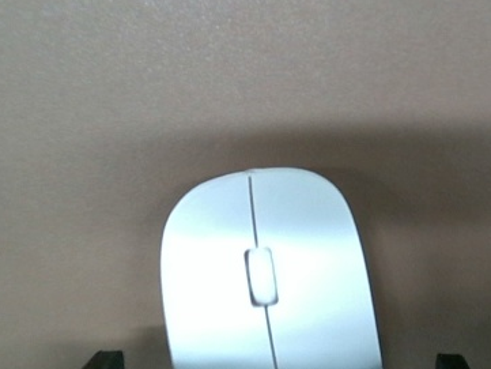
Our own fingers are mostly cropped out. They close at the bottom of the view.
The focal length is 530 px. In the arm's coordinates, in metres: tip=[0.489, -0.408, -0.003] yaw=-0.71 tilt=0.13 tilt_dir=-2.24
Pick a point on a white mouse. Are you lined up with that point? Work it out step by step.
White mouse: pixel (272, 324)
Going straight down, the gripper lands at: (281, 366)
Offset right in the picture ≈ -0.001 m
Offset up in the picture ≈ 0.021 m
Picture right, in the arm's axes = (cos(yaw), sin(yaw)) = (cos(-0.71), sin(-0.71)) = (0.758, -0.652)
Picture up, in the arm's axes = (-sin(yaw), cos(yaw)) = (0.652, 0.758)
Move = offset right × picture right + offset up × picture up = -0.001 × (0.758, -0.652) + 0.021 × (0.652, 0.758) = (0.013, 0.017) m
Goal = tip + move = (0.489, -0.408) + (0.013, 0.017) = (0.502, -0.391) m
Distance to move = √(0.013² + 0.017²) = 0.021 m
Lined up (within 0.02 m)? 0.021 ≥ 0.02, so no
